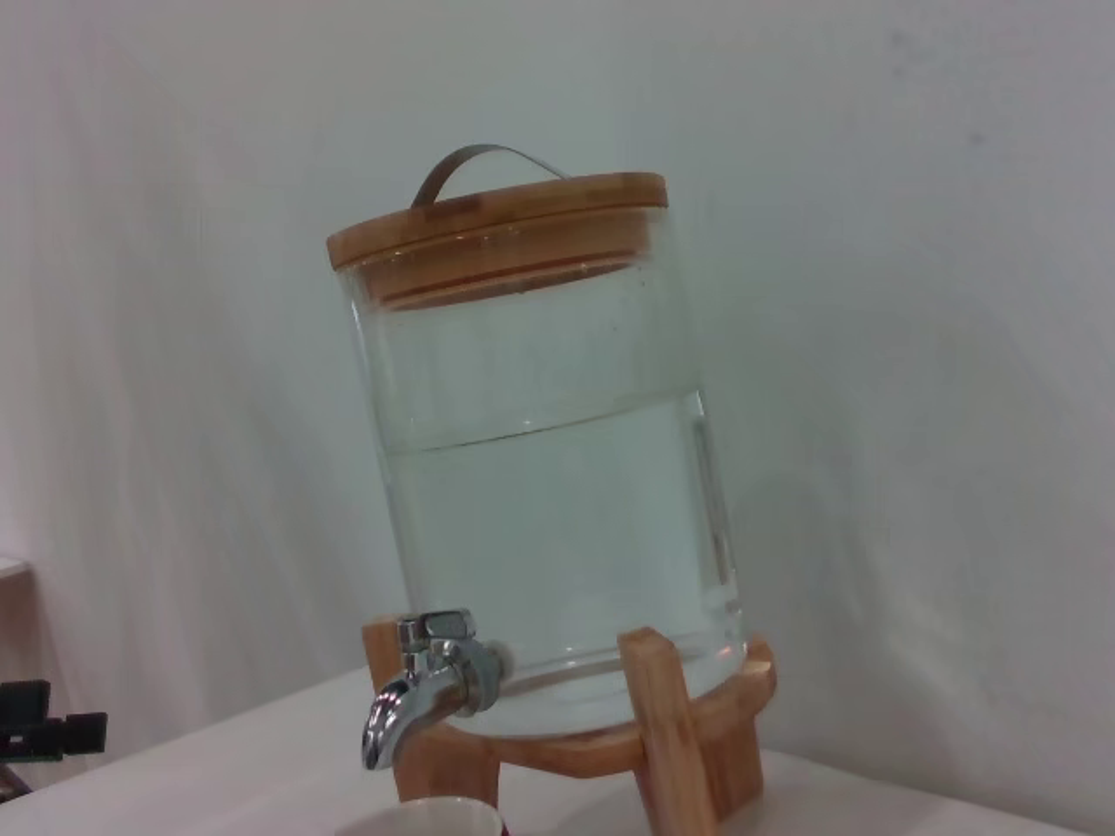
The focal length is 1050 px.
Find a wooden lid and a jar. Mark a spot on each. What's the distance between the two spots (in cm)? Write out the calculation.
Wooden lid: pixel (629, 190), depth: about 41.7 cm
Jar: pixel (532, 373), depth: about 41.7 cm
Offset in the image plane: about 8.2 cm
Depth offset = 41.7 - 41.7 = 0.0 cm
Total distance = sqrt(offset in the image plane^2 + depth offset^2) = sqrt(8.2^2 + 0.0^2) = 8.2 cm
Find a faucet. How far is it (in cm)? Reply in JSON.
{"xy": [455, 671], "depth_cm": 42.9}
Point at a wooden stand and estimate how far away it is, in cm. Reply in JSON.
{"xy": [690, 749], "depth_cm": 39.5}
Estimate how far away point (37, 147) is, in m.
1.484
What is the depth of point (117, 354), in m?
1.402
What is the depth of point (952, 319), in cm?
47.8
